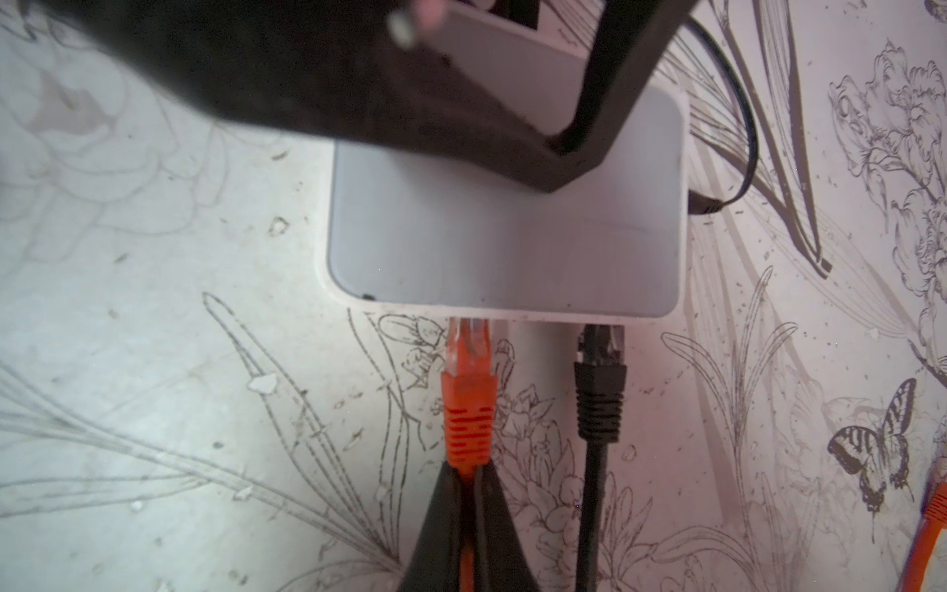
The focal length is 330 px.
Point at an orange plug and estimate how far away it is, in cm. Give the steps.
Location: (469, 405)
Endpoints: (442, 398), (497, 400)
Apparent span = sqrt((497 - 442)^2 + (400 - 398)^2) = 55 px
Actual span ≈ 1.4 cm
Distance from the camera = focal length * actual span / apparent span = 330 * 1.4 / 55 = 8.4 cm
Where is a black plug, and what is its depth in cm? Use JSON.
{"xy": [600, 395], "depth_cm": 9.9}
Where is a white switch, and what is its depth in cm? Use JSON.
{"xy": [487, 245], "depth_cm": 7.9}
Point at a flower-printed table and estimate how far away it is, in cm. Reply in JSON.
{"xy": [153, 359], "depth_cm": 7.6}
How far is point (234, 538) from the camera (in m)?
0.081
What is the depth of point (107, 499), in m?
0.073
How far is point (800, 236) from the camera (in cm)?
15.8
